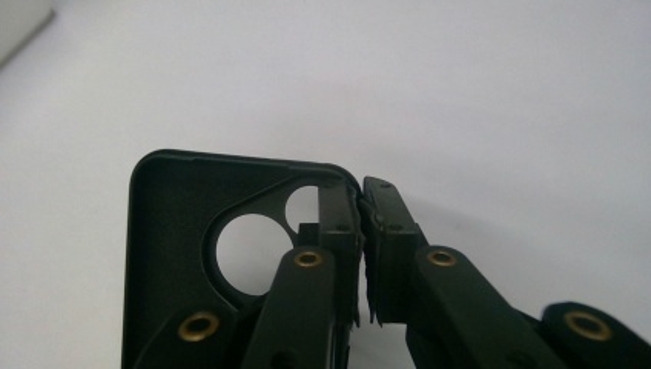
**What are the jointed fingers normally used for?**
They are used for gripping and picking up objects.

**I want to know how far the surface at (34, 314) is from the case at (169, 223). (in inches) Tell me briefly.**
Close to 6.2 inches.

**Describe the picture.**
A black gripper with brass-coloured rings at its joints is at the edge of a black phone case with round cutouts on a plain white surface.

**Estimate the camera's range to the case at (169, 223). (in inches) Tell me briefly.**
3.9 inches from the camera.

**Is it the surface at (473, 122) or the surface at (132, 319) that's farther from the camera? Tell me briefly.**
It's the surface at (473, 122).

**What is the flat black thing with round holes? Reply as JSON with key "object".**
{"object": "phone case"}

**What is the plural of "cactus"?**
Cacti or cactuses

